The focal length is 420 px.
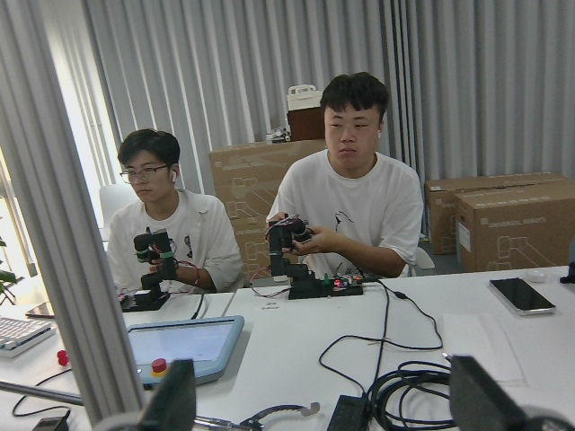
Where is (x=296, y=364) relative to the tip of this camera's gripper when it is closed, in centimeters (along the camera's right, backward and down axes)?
(0.3, -67.4, 23.9)

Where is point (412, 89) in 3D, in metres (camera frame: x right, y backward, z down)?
(0.902, -3.057, -0.924)

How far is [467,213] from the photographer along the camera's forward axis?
102.79 inches

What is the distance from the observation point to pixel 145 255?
1.175 metres

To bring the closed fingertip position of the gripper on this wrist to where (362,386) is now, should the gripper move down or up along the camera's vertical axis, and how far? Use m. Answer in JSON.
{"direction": "down", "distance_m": 0.248}

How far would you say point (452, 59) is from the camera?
300.3 cm

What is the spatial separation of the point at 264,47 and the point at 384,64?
882 millimetres

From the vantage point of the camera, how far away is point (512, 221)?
248.4 cm

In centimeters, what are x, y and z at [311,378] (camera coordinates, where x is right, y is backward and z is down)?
(4.1, -78.6, 30.7)

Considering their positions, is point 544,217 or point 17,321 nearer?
point 17,321

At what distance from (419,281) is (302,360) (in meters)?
0.432

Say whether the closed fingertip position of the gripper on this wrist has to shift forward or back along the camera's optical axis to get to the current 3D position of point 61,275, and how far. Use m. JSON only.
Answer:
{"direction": "forward", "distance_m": 0.259}

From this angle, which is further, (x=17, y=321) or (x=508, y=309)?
(x=17, y=321)

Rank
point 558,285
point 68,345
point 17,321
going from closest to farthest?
point 68,345 < point 558,285 < point 17,321

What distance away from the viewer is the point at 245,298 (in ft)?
3.754

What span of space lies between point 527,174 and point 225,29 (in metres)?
2.477

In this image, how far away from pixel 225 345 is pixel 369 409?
1.080ft

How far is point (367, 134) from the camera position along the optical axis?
1.256 metres

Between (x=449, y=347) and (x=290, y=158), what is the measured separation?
2.168 metres

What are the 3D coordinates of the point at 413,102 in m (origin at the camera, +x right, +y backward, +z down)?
(0.917, -3.085, -0.833)

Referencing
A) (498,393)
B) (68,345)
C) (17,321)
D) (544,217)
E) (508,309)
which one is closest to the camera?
(498,393)

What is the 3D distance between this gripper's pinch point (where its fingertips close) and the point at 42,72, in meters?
0.367

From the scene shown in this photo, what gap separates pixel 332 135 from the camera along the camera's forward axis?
4.274 ft

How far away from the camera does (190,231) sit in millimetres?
1448

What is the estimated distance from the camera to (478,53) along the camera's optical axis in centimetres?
297.7

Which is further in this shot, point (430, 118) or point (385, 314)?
point (430, 118)

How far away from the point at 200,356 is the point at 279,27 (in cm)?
270.6
